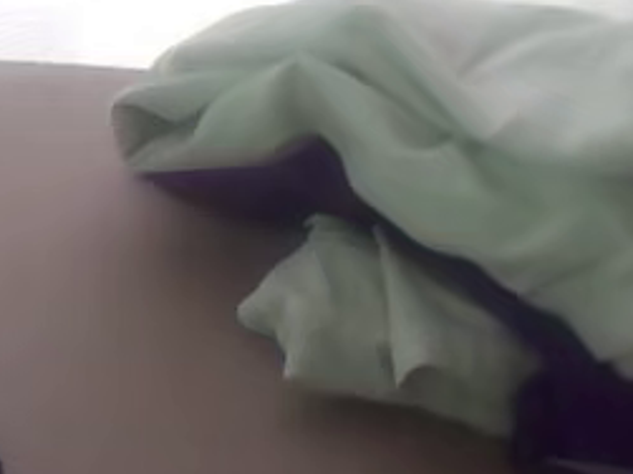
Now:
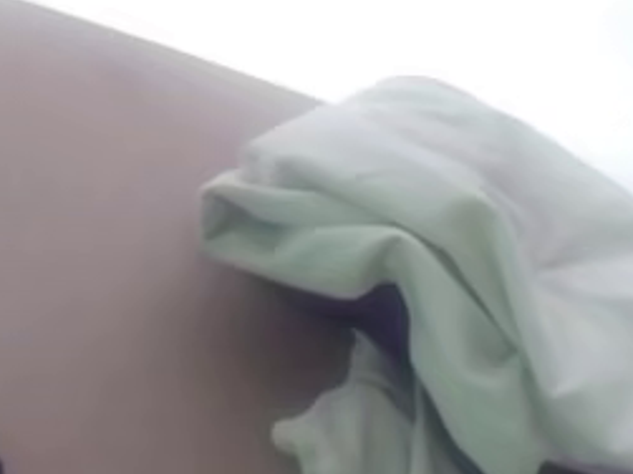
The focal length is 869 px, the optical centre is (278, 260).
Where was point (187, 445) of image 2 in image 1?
[150, 340]
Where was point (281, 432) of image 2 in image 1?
[246, 308]
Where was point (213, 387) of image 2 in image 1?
[169, 292]
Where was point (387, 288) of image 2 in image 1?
[309, 138]
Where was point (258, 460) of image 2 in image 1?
[231, 344]
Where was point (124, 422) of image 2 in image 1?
[79, 332]
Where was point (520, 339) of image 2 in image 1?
[446, 114]
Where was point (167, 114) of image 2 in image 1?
[87, 108]
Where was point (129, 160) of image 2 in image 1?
[55, 143]
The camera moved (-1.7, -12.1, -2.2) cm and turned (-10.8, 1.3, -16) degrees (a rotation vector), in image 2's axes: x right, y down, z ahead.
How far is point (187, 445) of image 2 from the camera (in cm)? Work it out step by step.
Match in image 1: (150, 340)
Lens distortion: small
Corrected for the turn = (150, 340) rotated by (10.8, -1.3, 16) degrees = (135, 136)
Shift in y = 136 - 445 = -309 px
Pixels from centre = 136 - 260 = -124 px
Depth = (focal length · move down - pixels from centre · move ahead) / shift = (869 · (-12.1) - (-124) · (-2.2)) / (-309) = (-10514.9 - 272.8) / (-309) = -10787.7 / (-309) = 34.9 cm
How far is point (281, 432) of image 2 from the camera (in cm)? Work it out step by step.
Match in image 1: (246, 308)
Lens distortion: small
Corrected for the turn = (246, 308) rotated by (10.8, -1.3, 16) degrees = (237, 132)
Shift in y = 132 - 432 = -300 px
Pixels from centre = 132 - 260 = -128 px
Depth = (focal length · move down - pixels from centre · move ahead) / shift = (869 · (-12.1) - (-128) · (-2.2)) / (-300) = (-10514.9 - 281.6) / (-300) = -10796.5 / (-300) = 36.0 cm
